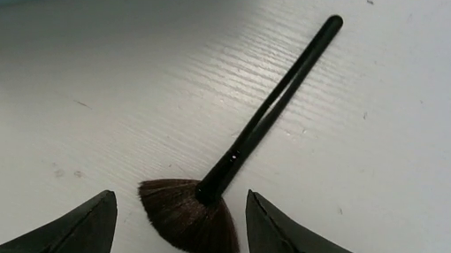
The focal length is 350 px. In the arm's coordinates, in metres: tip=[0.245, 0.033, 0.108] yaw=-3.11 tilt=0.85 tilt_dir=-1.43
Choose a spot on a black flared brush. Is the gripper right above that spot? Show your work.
Black flared brush: pixel (265, 117)
Going straight down, the gripper lands at: (203, 178)
Gap right in the image ≈ 0.041 m
Gap up in the image ≈ 0.042 m
Image right, in the arm's axes = (cos(yaw), sin(yaw)) = (cos(-3.11), sin(-3.11)) = (-1.000, -0.032)
Image up, in the arm's axes = (-sin(yaw), cos(yaw)) = (0.032, -1.000)
Move = gap right × image right + gap up × image up = 0.041 × (-1.000, -0.032) + 0.042 × (0.032, -1.000) = (-0.040, -0.043) m
Target = tip + move = (0.245, 0.033) + (-0.040, -0.043) = (0.205, -0.010) m
Distance to move = √((-0.040)² + (-0.043)²) = 0.059 m
Lined up (within 0.02 m)? 0.059 ≥ 0.02, so no
